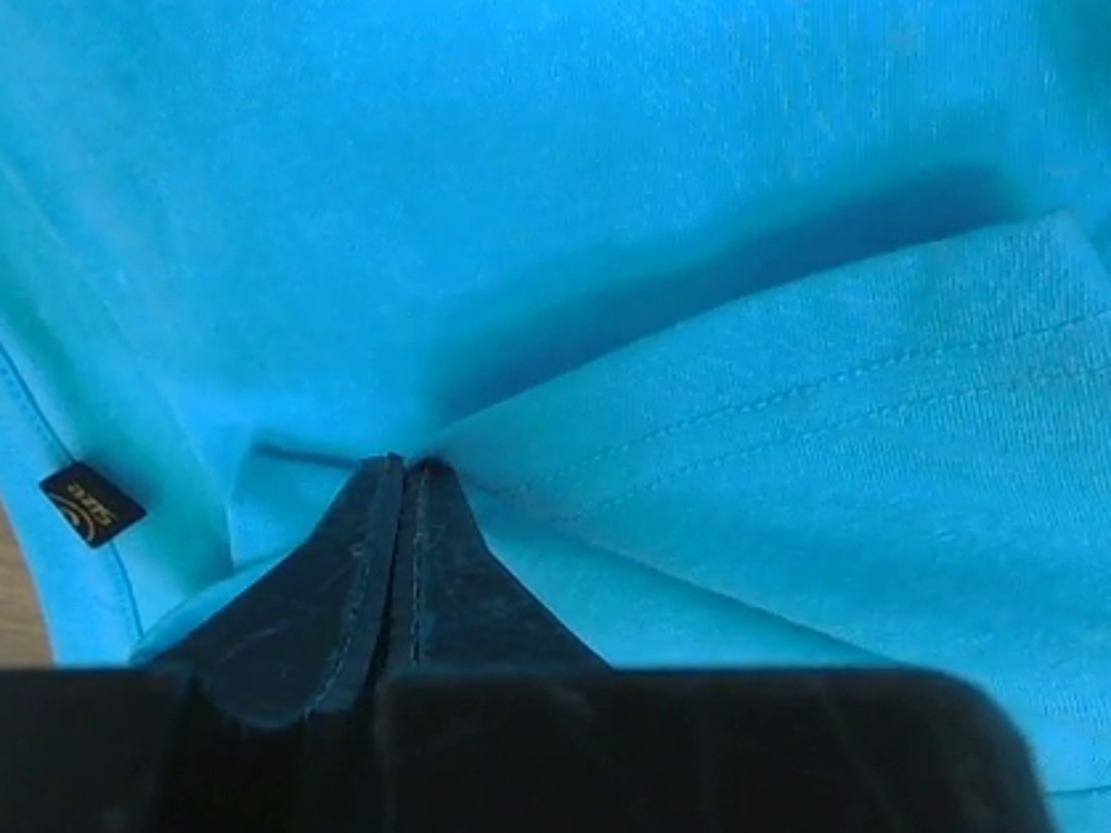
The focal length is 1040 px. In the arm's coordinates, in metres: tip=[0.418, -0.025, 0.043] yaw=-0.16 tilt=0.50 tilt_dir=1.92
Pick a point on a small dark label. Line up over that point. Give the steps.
Small dark label: pixel (91, 502)
Where the gripper would land: (438, 428)
Offset right in the image: about -0.066 m
Offset up in the image: about -0.025 m
Image right, in the arm's axes = (cos(yaw), sin(yaw)) = (cos(-0.16), sin(-0.16)) = (0.987, -0.159)
Image up, in the arm's axes = (-sin(yaw), cos(yaw)) = (0.159, 0.987)
Move = offset right * image right + offset up * image up = -0.066 * (0.987, -0.159) + (-0.025) * (0.159, 0.987) = (-0.069, -0.014) m
Goal = tip + move = (0.418, -0.025) + (-0.069, -0.014) = (0.349, -0.039) m
Length of the move = sqrt((-0.069)^2 + (-0.014)^2) = 0.070 m
Lined up before the move (within 0.02 m)? 0.070 >= 0.02, so no
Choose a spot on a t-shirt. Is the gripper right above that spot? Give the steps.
T-shirt: pixel (656, 194)
Where the gripper would land: (438, 428)
Offset right in the image: about 0.031 m
Offset up in the image: about 0.040 m
Image right, in the arm's axes = (cos(yaw), sin(yaw)) = (cos(-0.16), sin(-0.16)) = (0.987, -0.159)
Image up, in the arm's axes = (-sin(yaw), cos(yaw)) = (0.159, 0.987)
Move = offset right * image right + offset up * image up = 0.031 * (0.987, -0.159) + 0.040 * (0.159, 0.987) = (0.037, 0.035) m
Goal = tip + move = (0.418, -0.025) + (0.037, 0.035) = (0.455, 0.010) m
Length of the move = sqrt(0.037^2 + 0.035^2) = 0.051 m
Lined up (within 0.02 m)? 0.051 >= 0.02, so no
